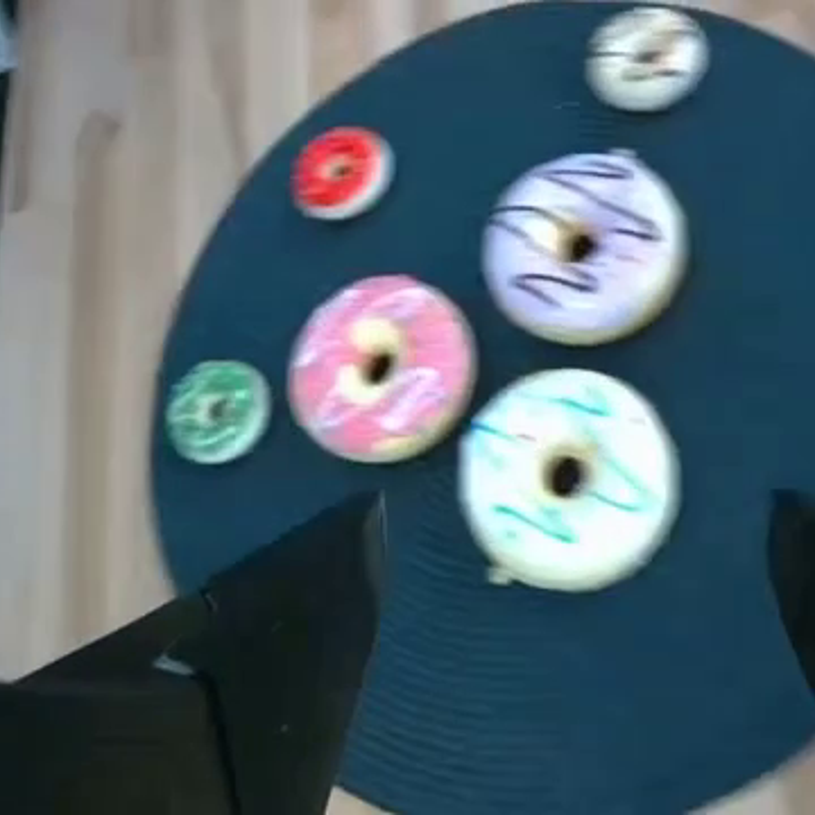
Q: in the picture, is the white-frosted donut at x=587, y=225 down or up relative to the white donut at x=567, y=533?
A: up
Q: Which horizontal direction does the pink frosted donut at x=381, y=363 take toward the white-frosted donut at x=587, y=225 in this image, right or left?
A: right
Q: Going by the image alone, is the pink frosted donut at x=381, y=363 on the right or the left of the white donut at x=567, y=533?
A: left
